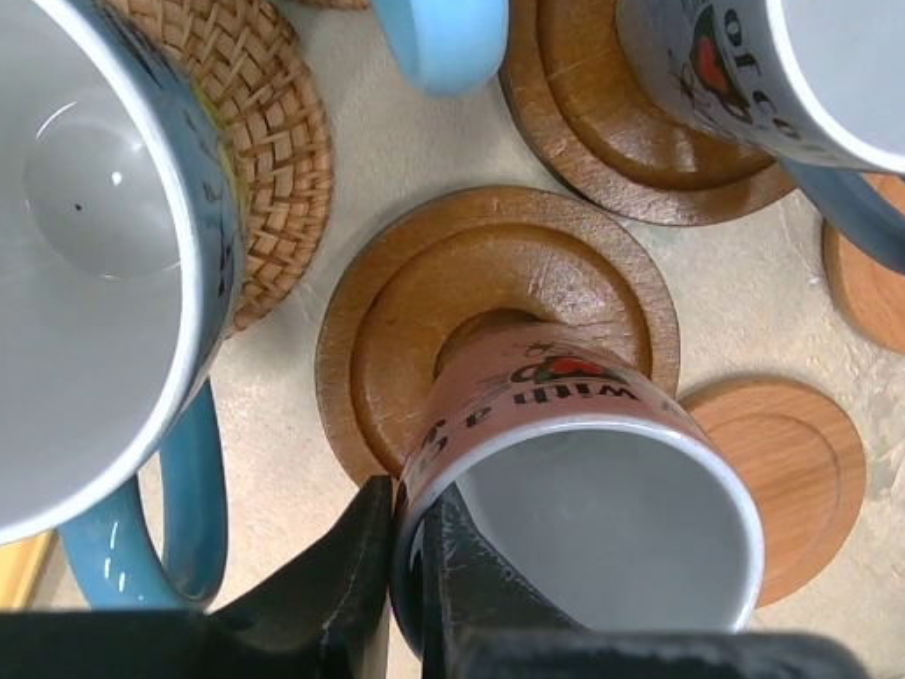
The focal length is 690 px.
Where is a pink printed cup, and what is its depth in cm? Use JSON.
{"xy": [579, 469], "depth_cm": 17.8}
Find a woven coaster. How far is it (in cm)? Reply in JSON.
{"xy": [214, 21], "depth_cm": 16.8}
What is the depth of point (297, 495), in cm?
21.8
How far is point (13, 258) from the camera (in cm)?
15.7
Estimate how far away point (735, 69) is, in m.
0.110
